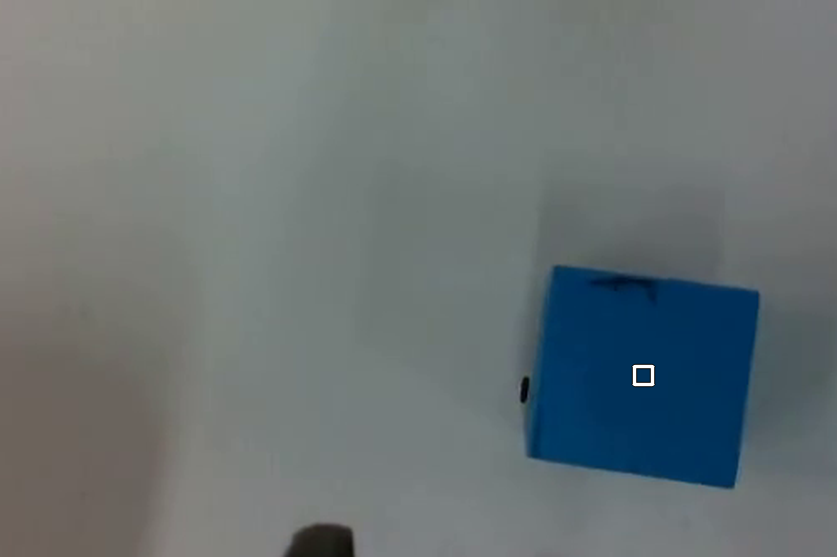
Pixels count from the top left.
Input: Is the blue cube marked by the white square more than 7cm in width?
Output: No
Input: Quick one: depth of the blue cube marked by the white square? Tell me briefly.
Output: Maybe 25.0cm.
